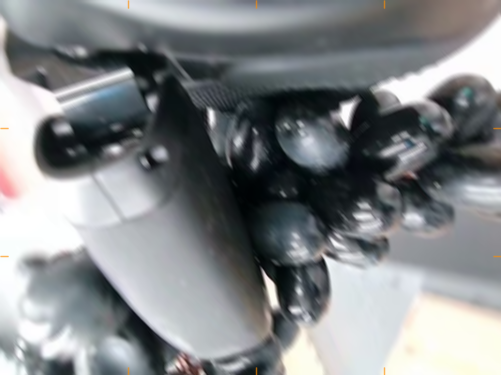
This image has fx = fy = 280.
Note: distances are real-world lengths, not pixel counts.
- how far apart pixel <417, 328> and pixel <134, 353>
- In the real scene, pixel <417, 328> and pixel <134, 353> are separated by 40.5 centimeters, point to point.
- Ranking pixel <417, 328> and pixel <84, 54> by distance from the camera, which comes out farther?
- Comparing how far pixel <417, 328> and pixel <84, 54> are from the camera, the farther is pixel <417, 328>.
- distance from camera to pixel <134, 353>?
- Pixel <134, 353> has a depth from the camera of 7.3 centimeters.
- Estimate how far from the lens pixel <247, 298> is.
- The estimated depth of pixel <247, 298> from the camera is 7.7 centimeters.
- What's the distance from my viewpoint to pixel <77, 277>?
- The image puts pixel <77, 277> at a depth of 7.1 centimeters.
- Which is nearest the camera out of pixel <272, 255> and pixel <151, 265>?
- Between pixel <272, 255> and pixel <151, 265>, the one more in the foreground is pixel <151, 265>.
